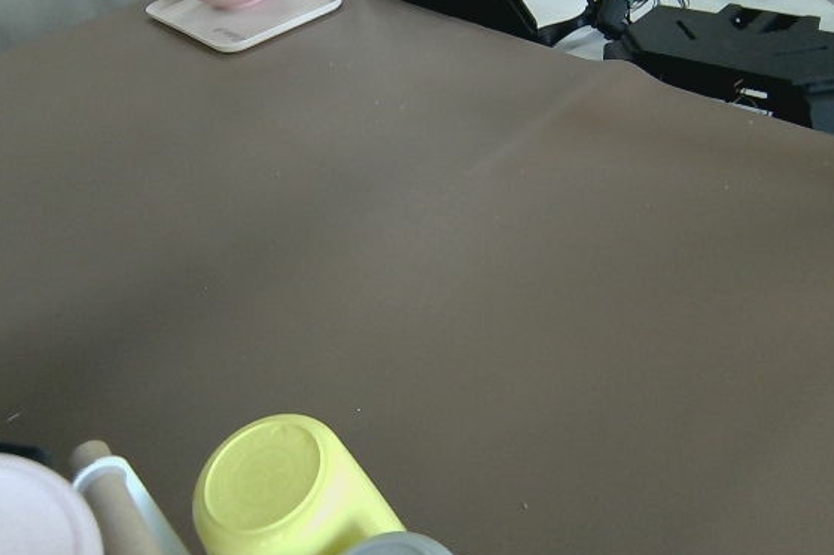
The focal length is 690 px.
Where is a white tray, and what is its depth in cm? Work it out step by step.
Location: (297, 0)
Opposite edges: (173, 27), (339, 1)
Size in pixels = √((339 - 173)² + (27 - 1)²) = 168 px
Actual size ≈ 26.4 cm
Distance = focal length · actual size / size in pixels = 690 · 26.4 / 168 = 108.4 cm
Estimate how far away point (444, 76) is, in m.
0.818
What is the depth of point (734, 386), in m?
0.427
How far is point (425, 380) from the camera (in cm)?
46.8
